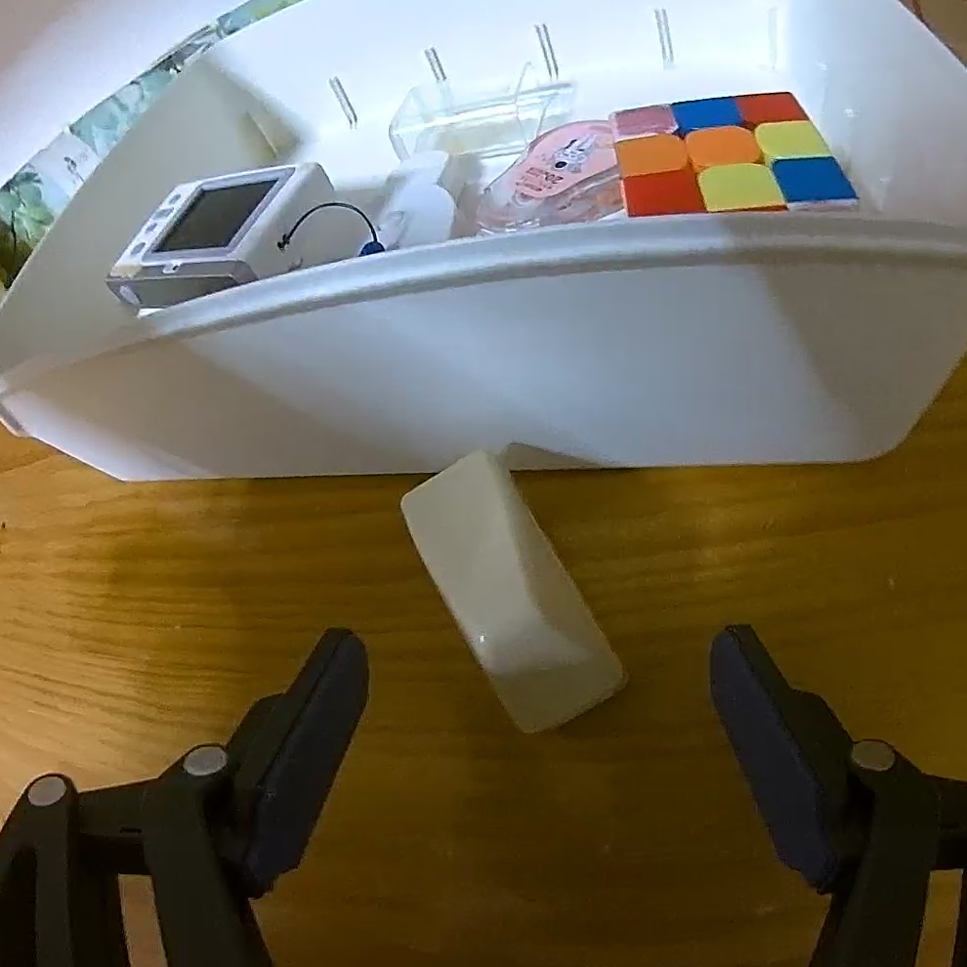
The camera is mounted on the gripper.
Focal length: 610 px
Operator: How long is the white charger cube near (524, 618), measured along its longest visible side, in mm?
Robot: Roughly 59 millimeters
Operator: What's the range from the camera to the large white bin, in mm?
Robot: Roughly 100 millimeters
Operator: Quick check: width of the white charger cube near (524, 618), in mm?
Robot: Roughly 24 millimeters
